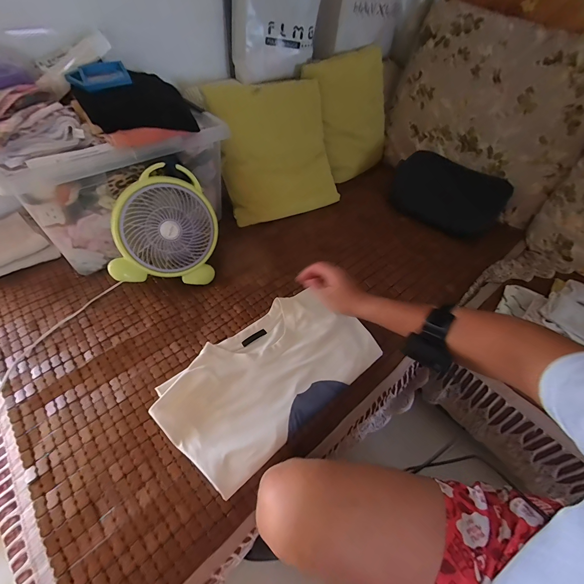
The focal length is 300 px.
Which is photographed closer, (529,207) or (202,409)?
(202,409)

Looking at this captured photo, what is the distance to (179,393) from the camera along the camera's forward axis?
53.9 centimetres

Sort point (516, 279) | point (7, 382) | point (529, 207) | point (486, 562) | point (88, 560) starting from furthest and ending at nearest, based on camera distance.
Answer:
point (529, 207)
point (516, 279)
point (7, 382)
point (88, 560)
point (486, 562)

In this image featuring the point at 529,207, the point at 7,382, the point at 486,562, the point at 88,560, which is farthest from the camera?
the point at 529,207

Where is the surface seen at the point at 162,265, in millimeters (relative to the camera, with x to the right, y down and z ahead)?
(-284, -58, 666)

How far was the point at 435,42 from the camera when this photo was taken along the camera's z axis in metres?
1.07

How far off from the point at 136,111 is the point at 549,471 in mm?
1258

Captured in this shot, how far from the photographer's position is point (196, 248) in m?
0.70

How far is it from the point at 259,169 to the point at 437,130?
680mm

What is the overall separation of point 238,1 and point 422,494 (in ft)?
3.97

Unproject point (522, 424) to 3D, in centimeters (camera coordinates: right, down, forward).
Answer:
(51.5, 29.5, 67.8)

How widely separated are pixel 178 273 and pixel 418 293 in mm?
605

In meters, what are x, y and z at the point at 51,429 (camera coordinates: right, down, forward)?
(-0.419, 0.239, 0.528)

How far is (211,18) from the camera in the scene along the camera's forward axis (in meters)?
1.10

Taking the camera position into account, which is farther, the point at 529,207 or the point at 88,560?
the point at 529,207

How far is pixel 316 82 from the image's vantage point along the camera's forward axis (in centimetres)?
96.7

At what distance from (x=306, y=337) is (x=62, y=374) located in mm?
482

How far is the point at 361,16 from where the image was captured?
1.01 m

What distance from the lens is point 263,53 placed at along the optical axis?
3.053 ft

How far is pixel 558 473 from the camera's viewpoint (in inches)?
26.39

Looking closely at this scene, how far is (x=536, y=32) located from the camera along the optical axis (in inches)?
34.40

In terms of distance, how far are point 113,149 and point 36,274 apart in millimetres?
375

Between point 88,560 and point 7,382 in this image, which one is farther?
point 7,382
